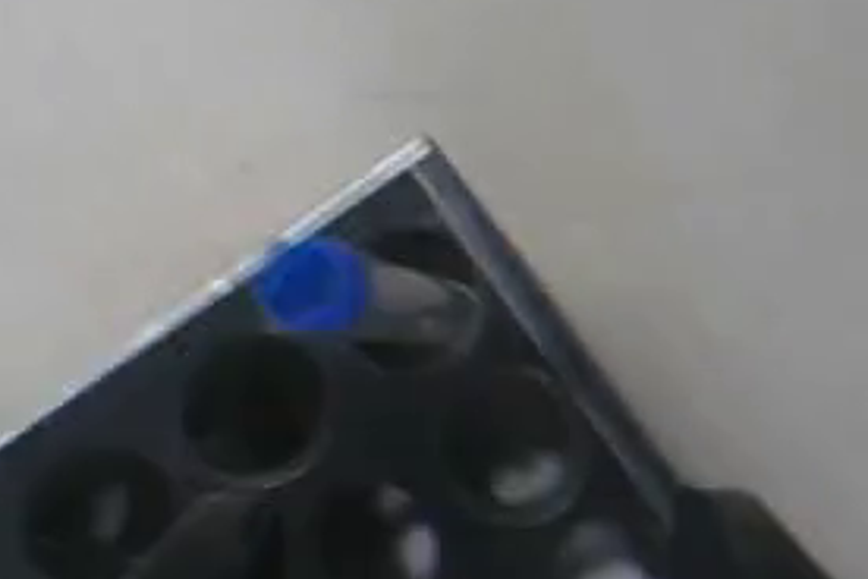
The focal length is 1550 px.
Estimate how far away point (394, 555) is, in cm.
21.6
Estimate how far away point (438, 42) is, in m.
0.314
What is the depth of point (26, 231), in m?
0.307
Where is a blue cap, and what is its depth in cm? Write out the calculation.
Pixel: (312, 287)
Opposite edges: (256, 284), (369, 284)
Apparent size = 369 - 256 = 113 px
True size ≈ 1.4 cm
Depth = focal length · true size / apparent size = 1550 · 1.4 / 113 = 19.2 cm
